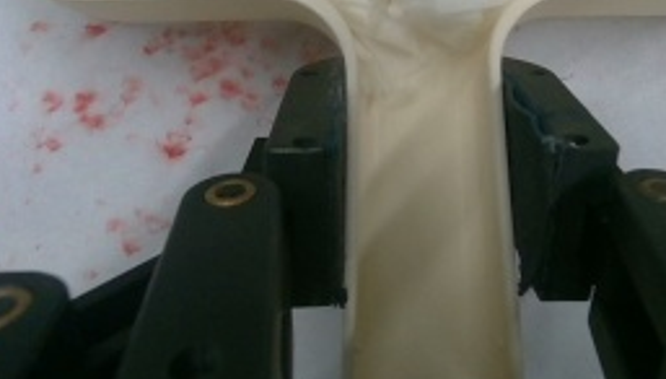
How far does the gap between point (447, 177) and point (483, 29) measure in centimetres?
2.6

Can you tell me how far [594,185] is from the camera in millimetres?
69

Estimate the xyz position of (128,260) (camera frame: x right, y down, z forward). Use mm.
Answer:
(-41, 14, 119)

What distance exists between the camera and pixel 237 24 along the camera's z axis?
0.117 meters

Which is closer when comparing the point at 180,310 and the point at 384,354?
the point at 180,310

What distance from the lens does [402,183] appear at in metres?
0.098

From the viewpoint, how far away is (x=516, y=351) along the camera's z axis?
85 millimetres

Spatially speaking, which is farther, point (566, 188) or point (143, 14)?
point (143, 14)

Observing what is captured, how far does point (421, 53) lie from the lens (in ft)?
0.314

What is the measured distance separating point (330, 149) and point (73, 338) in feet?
0.111

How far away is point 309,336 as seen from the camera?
112 mm

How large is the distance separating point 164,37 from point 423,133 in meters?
0.060

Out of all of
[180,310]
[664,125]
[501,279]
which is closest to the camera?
[180,310]

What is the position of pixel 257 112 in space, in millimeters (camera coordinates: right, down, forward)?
(-15, -16, 117)

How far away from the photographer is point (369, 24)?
9.4 centimetres

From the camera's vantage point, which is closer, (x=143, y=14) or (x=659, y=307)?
(x=659, y=307)

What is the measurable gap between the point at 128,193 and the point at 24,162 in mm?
23

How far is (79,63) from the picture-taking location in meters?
0.121

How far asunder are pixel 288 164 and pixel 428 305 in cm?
4.0

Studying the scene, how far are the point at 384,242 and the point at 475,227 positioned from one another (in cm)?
1.6

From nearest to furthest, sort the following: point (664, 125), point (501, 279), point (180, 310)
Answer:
1. point (180, 310)
2. point (501, 279)
3. point (664, 125)

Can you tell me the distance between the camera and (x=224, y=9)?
92 millimetres

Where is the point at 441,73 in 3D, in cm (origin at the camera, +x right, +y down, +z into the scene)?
(1.9, -2.0, 9.6)
